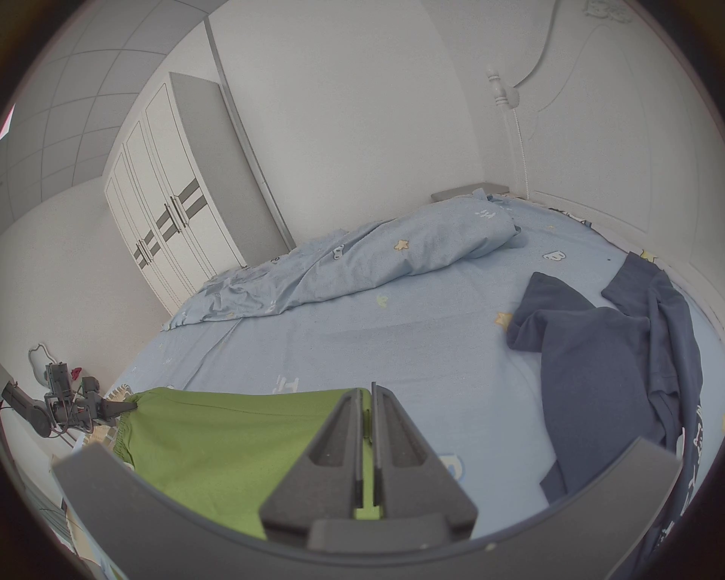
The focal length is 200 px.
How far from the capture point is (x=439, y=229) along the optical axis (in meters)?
0.42

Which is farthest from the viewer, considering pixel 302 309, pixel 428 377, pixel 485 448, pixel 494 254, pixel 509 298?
pixel 302 309

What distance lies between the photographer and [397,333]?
0.949ft

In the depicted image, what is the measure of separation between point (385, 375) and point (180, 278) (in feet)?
6.25

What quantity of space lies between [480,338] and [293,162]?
154.0 cm

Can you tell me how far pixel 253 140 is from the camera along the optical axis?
1.13 metres

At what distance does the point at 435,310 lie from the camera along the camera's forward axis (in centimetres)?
30.2

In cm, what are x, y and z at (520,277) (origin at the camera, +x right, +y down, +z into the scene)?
(27.8, -2.3, 28.5)

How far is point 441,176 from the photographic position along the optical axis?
3.748 feet

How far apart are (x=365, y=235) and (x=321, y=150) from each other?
1.03 meters

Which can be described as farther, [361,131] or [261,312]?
[361,131]

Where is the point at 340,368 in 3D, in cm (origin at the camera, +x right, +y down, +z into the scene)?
(-3.1, 11.2, 26.9)

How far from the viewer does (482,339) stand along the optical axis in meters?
0.22

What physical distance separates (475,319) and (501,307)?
0.153 ft

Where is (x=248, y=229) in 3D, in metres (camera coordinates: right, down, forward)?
(-0.765, -0.410, 1.182)

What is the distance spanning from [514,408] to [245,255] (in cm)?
137.2

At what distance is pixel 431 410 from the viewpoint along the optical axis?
0.18 m

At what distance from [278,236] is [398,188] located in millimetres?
991

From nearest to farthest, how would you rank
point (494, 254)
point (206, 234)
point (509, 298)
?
point (509, 298) < point (494, 254) < point (206, 234)

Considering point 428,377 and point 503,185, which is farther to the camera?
point 503,185

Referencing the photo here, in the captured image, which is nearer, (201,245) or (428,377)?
(428,377)

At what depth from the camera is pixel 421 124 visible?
98.5 centimetres

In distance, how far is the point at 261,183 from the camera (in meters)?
1.30
